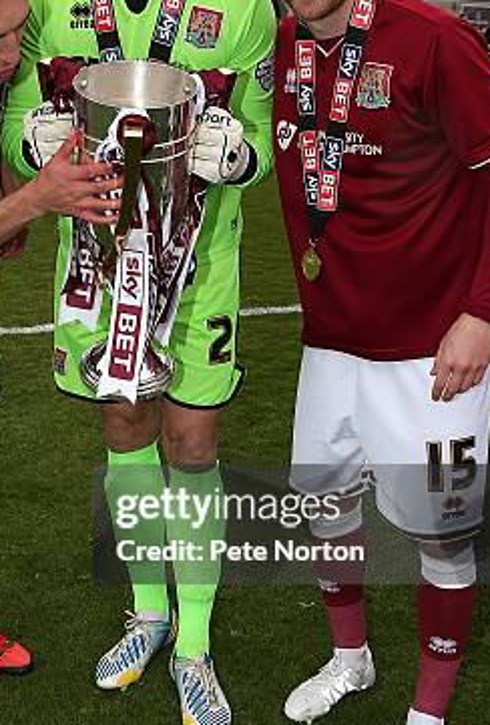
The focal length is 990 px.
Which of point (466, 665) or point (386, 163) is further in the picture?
point (466, 665)

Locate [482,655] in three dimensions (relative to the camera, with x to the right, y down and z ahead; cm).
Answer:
(70, 87, 304)

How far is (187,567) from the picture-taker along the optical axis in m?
2.83

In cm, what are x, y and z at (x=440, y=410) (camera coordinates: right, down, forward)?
(44, 11, 230)

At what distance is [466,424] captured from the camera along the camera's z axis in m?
2.30

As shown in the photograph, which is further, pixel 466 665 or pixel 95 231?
pixel 466 665

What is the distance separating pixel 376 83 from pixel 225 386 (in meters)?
0.93

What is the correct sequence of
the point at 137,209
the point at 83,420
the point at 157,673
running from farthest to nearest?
1. the point at 83,420
2. the point at 157,673
3. the point at 137,209

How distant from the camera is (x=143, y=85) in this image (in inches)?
80.8

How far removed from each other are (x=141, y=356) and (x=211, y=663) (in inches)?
42.9

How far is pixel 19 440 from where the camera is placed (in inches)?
165

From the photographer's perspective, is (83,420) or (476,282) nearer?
(476,282)

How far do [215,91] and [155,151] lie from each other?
39 cm

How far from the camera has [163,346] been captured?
96.5 inches

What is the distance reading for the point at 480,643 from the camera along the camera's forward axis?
10.2 ft

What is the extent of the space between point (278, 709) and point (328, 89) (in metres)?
1.65

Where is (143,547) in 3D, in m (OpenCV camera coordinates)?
(-0.30, 0.55, 2.99)

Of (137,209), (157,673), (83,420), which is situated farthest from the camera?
(83,420)

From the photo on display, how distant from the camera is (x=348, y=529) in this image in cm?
269

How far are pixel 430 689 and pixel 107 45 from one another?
5.78 ft

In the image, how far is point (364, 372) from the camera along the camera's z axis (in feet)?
7.87

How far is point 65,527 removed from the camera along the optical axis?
3.57 meters

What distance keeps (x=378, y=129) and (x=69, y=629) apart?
180cm
